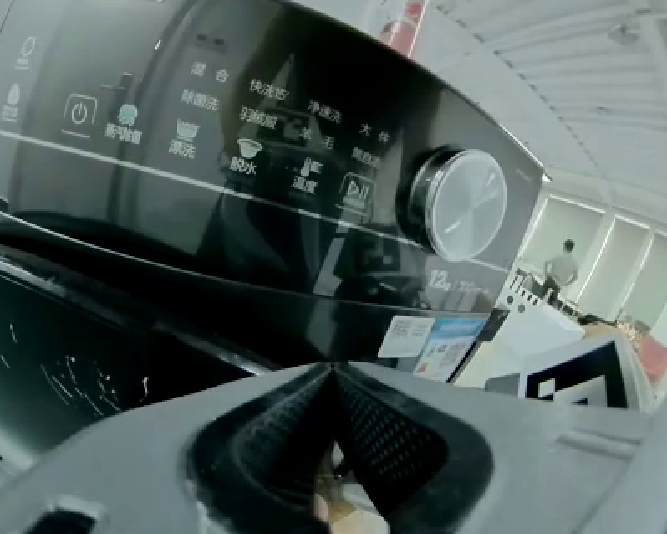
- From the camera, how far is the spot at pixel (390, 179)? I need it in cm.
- around 11.9 cm
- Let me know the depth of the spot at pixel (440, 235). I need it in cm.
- around 12.5 cm
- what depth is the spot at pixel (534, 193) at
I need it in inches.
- around 6.5 in
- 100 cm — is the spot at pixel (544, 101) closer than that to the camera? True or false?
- false
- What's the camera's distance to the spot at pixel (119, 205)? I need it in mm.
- around 88 mm
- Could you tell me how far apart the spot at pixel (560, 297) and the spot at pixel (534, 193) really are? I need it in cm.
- around 550.6 cm
